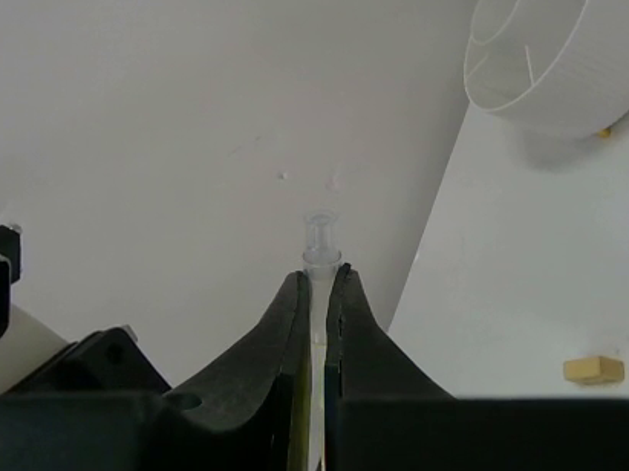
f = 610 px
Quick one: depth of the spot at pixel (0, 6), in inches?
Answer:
23.6 in.
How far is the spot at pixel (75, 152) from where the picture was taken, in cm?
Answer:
63.6 cm.
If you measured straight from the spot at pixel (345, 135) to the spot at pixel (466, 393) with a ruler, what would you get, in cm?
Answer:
31.4 cm.
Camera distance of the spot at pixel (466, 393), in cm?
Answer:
53.3 cm.
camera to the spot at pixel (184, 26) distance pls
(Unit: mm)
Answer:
634 mm.
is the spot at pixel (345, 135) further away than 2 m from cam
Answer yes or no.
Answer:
No.
